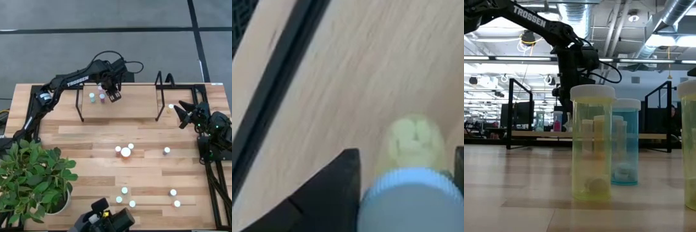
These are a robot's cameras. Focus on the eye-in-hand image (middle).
Of the pink medicine bottle at <415, 226> and the spot at <288, 15>, which one is farther from the camera? spot at <288, 15>
Of the spot at <365, 71> and the spot at <287, 16>, which one is farther from the camera? spot at <287, 16>
Of the spot at <363, 4> and the spot at <291, 198>, which one is farther from the camera? spot at <363, 4>
distance from camera to the spot at <246, 100> in cm? No need to be exact. 20
